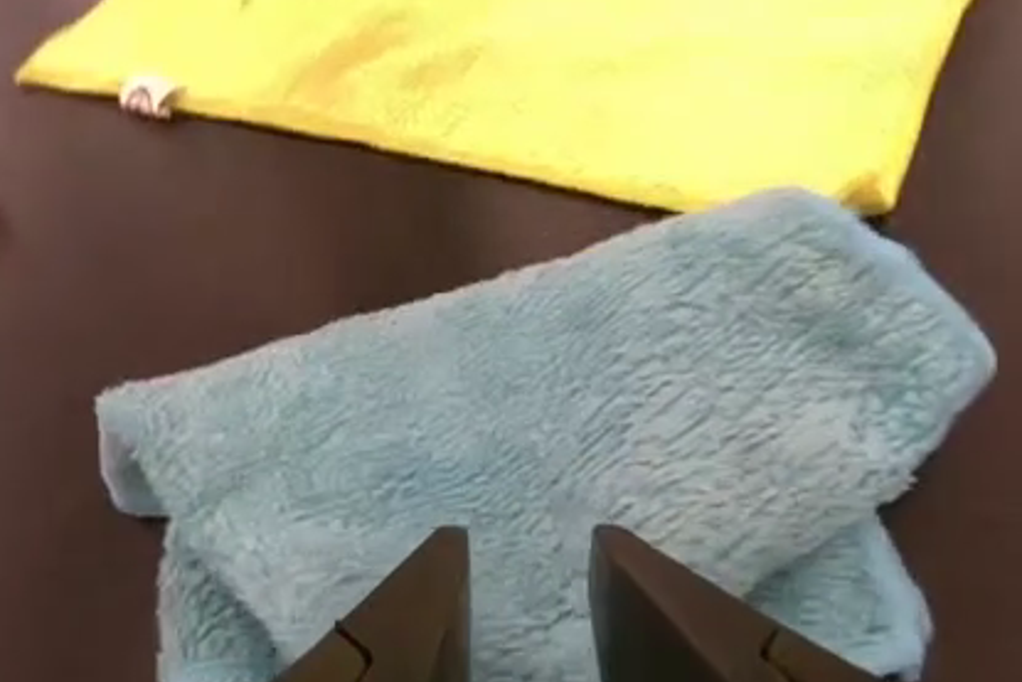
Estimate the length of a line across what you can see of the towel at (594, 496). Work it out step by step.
Actual span ~ 15.6 cm
Edge pixels: (160, 611), (974, 396)
Span in pixels = sqrt((974 - 160)**2 + (611 - 396)**2) = 842 px
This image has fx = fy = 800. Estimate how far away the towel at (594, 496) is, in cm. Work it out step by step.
Depth = focal length * actual span / span in pixels = 800 * 15.6 / 842 = 14.8 cm
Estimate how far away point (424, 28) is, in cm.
27.4
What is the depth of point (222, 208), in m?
0.241
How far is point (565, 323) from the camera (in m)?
0.166
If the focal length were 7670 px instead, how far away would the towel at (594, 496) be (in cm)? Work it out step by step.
Depth = focal length * actual span / span in pixels = 7670 * 15.6 / 842 = 142.1 cm
